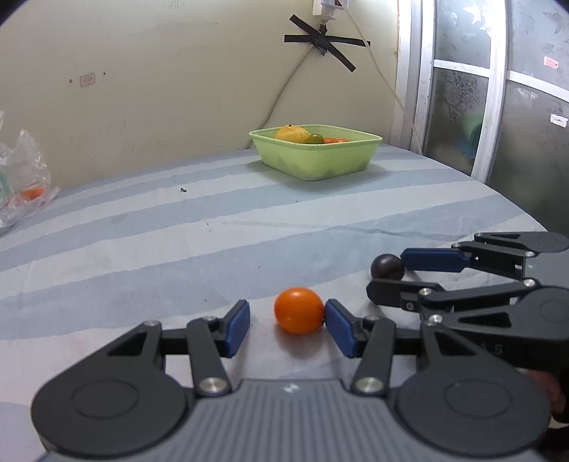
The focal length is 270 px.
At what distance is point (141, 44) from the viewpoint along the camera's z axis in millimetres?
332

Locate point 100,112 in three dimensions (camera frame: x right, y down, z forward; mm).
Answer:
(-370, -255, 368)

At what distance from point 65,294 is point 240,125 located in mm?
467

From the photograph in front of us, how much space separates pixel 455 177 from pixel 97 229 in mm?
556

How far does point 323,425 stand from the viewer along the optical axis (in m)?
0.047

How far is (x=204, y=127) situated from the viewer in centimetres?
48.7

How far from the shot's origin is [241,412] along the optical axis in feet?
0.166

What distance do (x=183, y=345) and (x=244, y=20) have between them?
57.2 cm

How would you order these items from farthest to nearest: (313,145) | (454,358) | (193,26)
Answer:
(193,26)
(313,145)
(454,358)

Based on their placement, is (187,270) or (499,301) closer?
(499,301)

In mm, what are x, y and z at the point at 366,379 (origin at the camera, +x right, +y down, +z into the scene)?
(20, 36, 62)

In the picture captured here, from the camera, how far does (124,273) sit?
7.62 inches

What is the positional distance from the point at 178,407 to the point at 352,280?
0.165 metres

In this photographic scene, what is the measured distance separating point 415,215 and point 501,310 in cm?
20.5

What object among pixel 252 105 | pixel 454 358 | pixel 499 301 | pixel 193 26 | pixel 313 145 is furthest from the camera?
pixel 252 105

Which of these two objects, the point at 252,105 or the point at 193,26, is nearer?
the point at 193,26

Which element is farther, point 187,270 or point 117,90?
point 117,90

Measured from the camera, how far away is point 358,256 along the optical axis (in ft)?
0.718

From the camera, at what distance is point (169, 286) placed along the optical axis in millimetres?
184

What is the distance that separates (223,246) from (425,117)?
2.164ft

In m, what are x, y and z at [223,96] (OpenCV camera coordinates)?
(-0.137, -0.300, 0.466)

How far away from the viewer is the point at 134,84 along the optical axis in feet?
1.223

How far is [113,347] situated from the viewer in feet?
0.226
